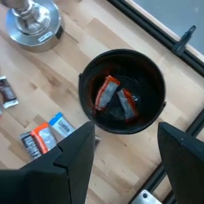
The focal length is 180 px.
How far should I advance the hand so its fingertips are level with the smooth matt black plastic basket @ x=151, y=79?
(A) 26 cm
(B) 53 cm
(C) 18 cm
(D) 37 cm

A

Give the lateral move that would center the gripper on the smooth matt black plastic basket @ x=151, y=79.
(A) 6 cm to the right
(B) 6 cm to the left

A

